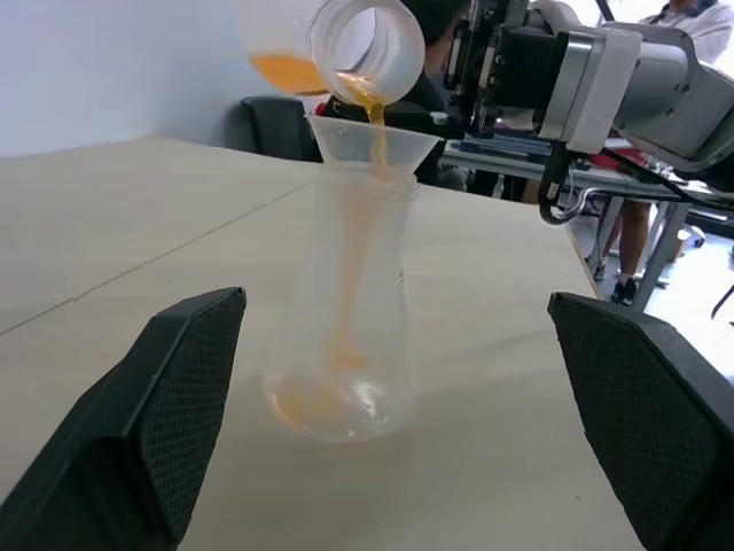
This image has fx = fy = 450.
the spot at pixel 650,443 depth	0.067 meters
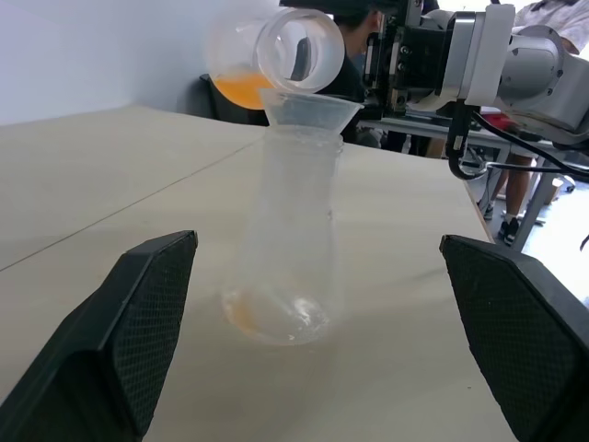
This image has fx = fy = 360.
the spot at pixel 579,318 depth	0.060 meters
